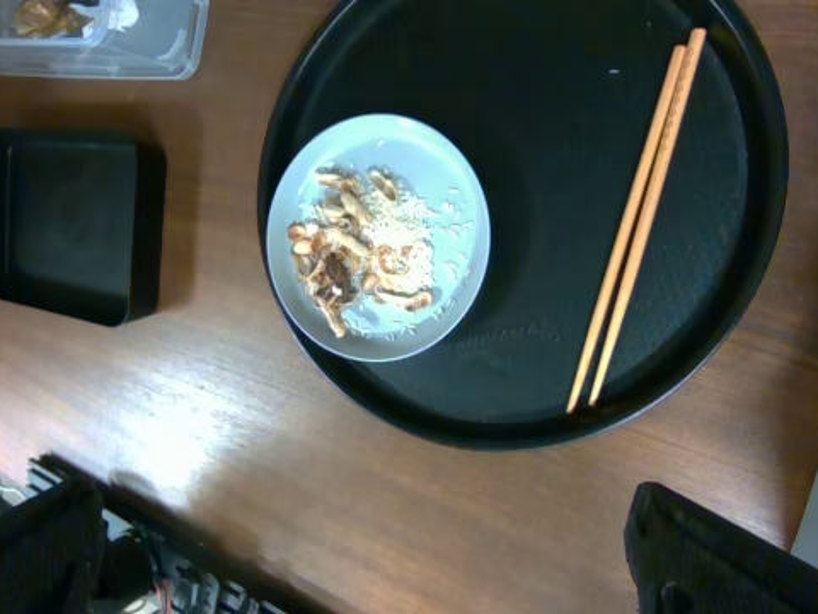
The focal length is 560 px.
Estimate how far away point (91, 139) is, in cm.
56.7
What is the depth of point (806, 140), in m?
0.320
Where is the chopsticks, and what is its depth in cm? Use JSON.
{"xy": [639, 222], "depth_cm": 35.8}
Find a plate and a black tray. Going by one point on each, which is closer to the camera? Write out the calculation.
Plate: at (443, 203), depth: about 41.0 cm
Black tray: at (63, 222), depth: about 61.0 cm
Comparison: 41.0 < 61.0
Closer: plate
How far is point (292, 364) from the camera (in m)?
0.490
